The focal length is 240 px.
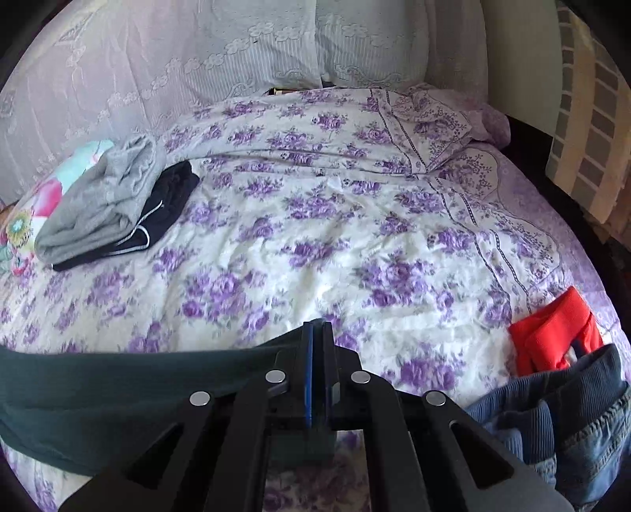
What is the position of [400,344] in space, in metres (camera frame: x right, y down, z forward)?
(0.061, 0.054, 0.163)

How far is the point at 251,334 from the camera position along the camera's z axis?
170 mm

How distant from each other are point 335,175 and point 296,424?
339 mm

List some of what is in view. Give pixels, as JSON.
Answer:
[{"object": "red garment", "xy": [556, 331]}, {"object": "folded grey garment", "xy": [103, 205]}]

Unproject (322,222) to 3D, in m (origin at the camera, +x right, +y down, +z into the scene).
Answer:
(0.006, -0.051, 0.268)

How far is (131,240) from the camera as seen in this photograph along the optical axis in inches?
9.30

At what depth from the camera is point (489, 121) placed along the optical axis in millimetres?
321

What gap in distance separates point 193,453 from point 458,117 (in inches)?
21.16

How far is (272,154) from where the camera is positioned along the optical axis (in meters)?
0.368

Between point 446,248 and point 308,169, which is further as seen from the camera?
point 308,169

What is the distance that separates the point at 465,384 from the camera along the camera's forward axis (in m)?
0.132

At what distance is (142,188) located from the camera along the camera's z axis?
23.5 centimetres

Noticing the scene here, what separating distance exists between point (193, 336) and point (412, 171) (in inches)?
15.21

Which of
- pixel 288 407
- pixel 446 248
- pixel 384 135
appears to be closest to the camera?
pixel 288 407

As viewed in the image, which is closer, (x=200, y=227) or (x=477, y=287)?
(x=477, y=287)

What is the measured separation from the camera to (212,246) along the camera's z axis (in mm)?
243

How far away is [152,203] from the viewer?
25.3 centimetres

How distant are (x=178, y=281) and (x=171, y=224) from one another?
0.381ft
